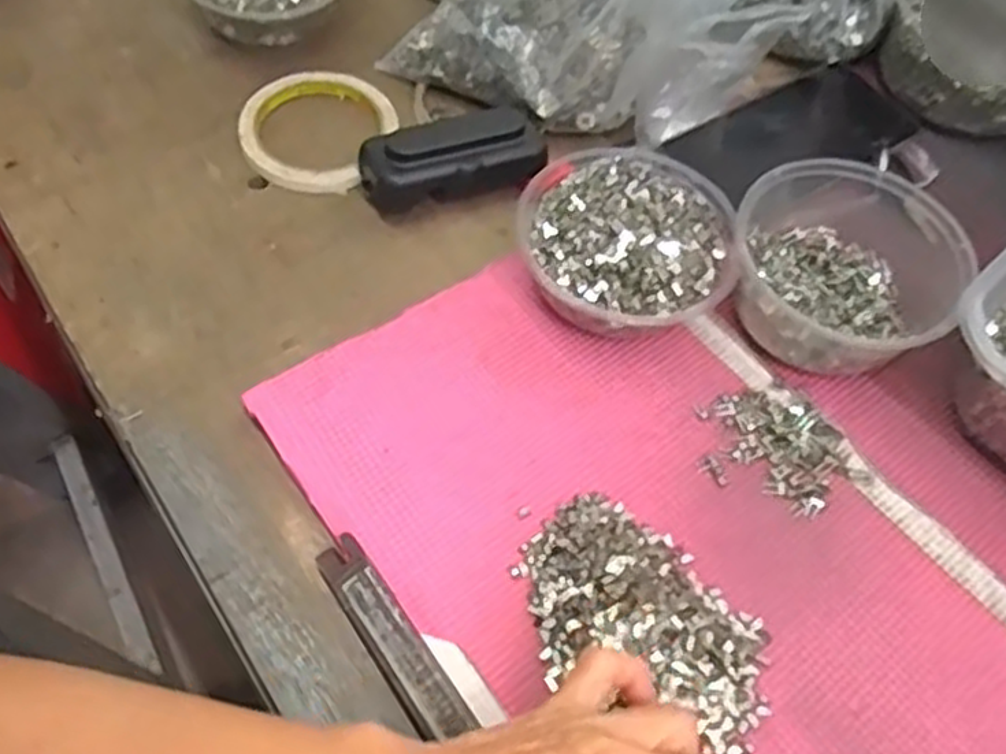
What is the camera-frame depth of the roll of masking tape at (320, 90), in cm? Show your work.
Edges: (237, 127), (399, 127)
Actual size parallel to the image plane ≈ 10.2 cm
Size in the image = 399 - 237 = 162 px
Focal length ≈ 910 px
Distance = focal length · actual size / size in the image = 910 · 10.2 / 162 = 57.3 cm
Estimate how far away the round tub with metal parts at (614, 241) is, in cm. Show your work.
Edges: (518, 241), (734, 241)
Actual size parallel to the image plane ≈ 11.7 cm
Size in the image = 734 - 518 = 216 px
Distance = focal length · actual size / size in the image = 910 · 11.7 / 216 = 49.3 cm
